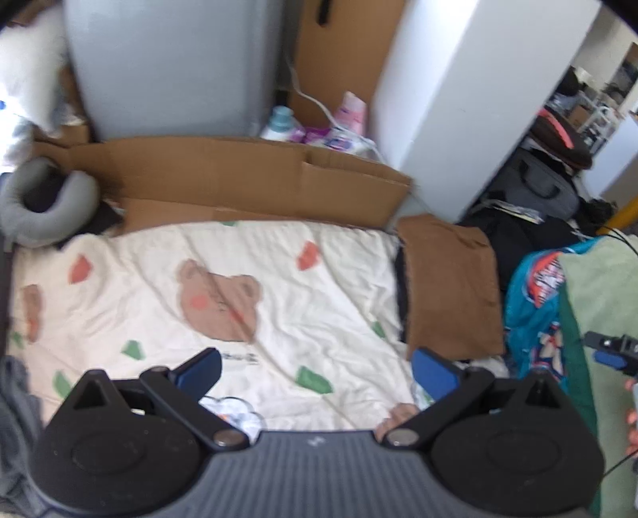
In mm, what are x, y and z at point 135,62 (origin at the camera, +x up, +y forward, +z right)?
(429, 382, -355)

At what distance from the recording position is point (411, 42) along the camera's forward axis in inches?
18.49

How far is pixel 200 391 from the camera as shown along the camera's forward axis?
0.111m

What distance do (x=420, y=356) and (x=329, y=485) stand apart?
97 millimetres

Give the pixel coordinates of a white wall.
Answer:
[458,99]

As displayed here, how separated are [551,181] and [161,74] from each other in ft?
3.486

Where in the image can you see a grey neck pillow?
[48,207]

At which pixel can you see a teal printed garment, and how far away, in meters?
[534,302], 0.528 meters

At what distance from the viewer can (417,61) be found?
45.9 cm

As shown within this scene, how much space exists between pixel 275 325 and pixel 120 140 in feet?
1.858

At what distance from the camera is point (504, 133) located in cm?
45.5

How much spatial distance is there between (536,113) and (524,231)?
392 millimetres

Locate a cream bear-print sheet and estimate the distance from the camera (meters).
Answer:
(239,287), 0.605 meters

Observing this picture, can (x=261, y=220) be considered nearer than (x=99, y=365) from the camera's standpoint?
No

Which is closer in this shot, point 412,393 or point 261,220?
point 412,393

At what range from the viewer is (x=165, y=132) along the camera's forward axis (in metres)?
0.552

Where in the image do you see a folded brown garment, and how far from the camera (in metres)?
(450,287), 0.563 metres

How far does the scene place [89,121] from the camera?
0.480 m

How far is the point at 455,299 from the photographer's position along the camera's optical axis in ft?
1.829

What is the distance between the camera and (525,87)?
348mm

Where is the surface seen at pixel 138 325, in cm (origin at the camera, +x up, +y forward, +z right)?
(-10.0, 52.6, -36.4)

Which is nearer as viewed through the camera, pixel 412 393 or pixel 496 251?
pixel 412 393
